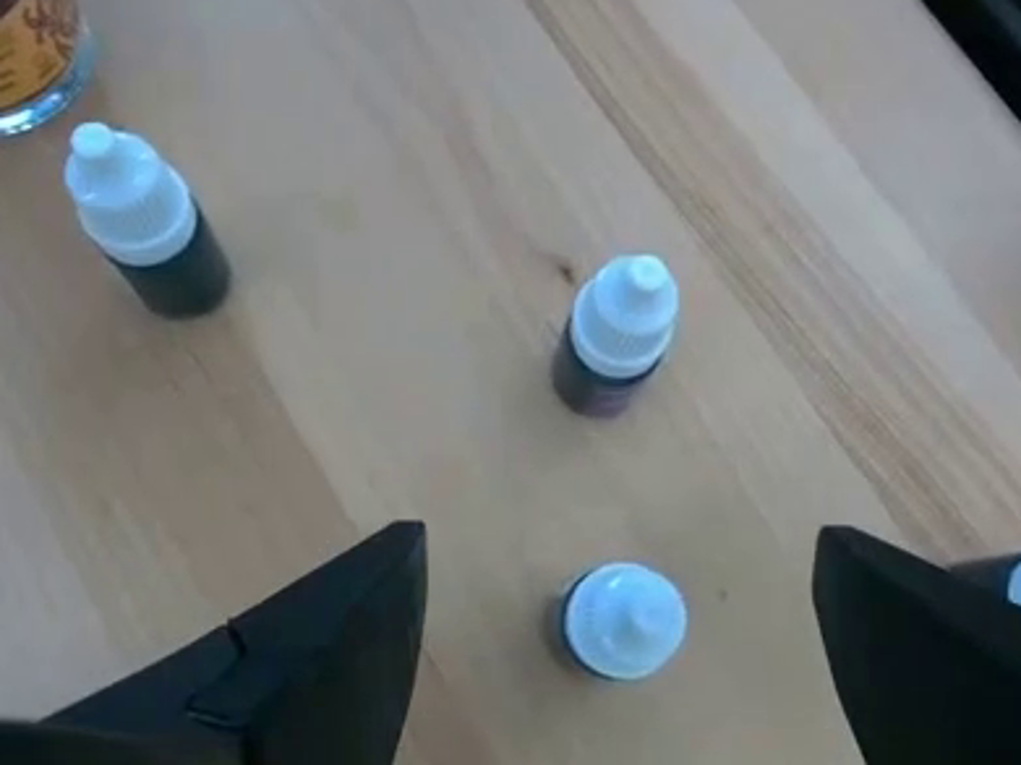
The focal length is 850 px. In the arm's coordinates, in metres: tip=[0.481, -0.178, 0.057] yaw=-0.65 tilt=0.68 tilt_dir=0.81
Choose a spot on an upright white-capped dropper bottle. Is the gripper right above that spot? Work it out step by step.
Upright white-capped dropper bottle: pixel (622, 620)
Spot straight below the gripper: (596, 580)
Offset right in the image ≈ 0.003 m
Offset up in the image ≈ -0.007 m
Image right, in the arm's axes = (cos(yaw), sin(yaw)) = (cos(-0.65), sin(-0.65)) = (0.796, -0.605)
Image up, in the arm's axes = (-sin(yaw), cos(yaw)) = (0.605, 0.796)
Move = offset right · image right + offset up · image up = 0.003 · (0.796, -0.605) + (-0.007) · (0.605, 0.796) = (-0.002, -0.007) m
Goal = tip + move = (0.481, -0.178) + (-0.002, -0.007) = (0.479, -0.185) m
Distance to move = √((-0.002)² + (-0.007)²) = 0.007 m
Lined up (within 0.02 m)? 0.007 < 0.02, so yes
